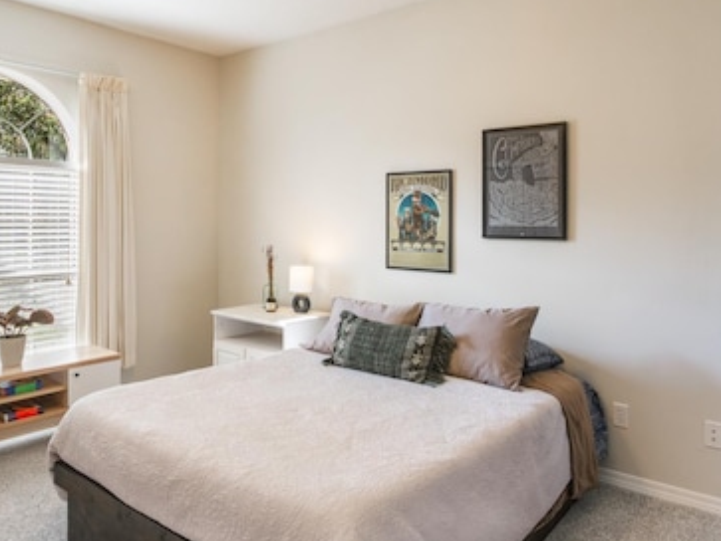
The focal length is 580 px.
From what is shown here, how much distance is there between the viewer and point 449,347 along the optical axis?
295 centimetres

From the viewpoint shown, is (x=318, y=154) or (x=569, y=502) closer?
(x=569, y=502)

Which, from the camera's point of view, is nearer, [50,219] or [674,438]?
[674,438]

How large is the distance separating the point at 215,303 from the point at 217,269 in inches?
11.4

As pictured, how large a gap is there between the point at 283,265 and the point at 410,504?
3.01 meters

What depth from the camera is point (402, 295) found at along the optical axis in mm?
3792

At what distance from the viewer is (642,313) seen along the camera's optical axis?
2.84 metres

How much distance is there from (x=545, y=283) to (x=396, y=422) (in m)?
1.34

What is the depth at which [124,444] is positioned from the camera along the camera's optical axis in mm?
2198

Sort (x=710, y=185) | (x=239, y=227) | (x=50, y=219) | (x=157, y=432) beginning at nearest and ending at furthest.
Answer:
(x=157, y=432) → (x=710, y=185) → (x=50, y=219) → (x=239, y=227)

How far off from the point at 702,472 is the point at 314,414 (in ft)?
6.17

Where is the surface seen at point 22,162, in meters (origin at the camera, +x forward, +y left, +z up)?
(3.86, 2.25, 0.73)

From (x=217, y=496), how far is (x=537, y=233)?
2109mm

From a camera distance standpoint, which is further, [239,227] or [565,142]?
[239,227]

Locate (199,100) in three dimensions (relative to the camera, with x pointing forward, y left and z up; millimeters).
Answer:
(4760, 1339, 1427)

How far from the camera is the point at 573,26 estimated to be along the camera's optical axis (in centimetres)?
295

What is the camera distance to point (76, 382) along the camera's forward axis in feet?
11.9

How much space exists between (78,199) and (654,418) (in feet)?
12.6

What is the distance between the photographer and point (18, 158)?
12.7ft

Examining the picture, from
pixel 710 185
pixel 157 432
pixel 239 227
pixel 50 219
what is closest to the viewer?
pixel 157 432

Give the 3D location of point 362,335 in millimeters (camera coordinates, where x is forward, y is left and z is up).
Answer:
(3082, -15, -334)

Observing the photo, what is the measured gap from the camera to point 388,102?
3.77m

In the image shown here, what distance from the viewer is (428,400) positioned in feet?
8.35
